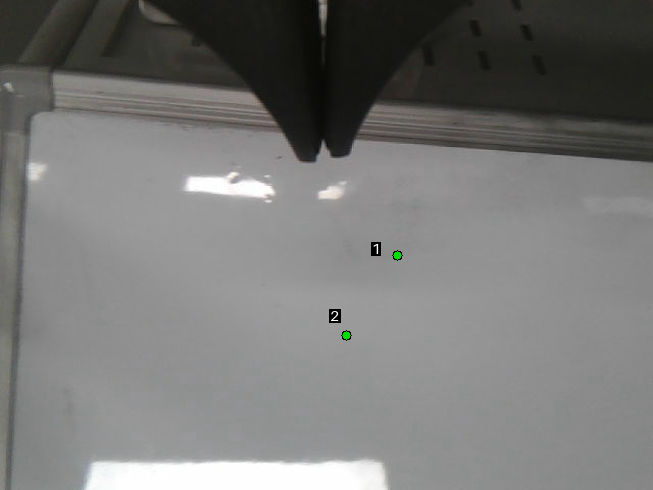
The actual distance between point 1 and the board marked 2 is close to 1.9 in.
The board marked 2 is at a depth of 9.9 in.
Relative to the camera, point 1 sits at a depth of 9.9 in.
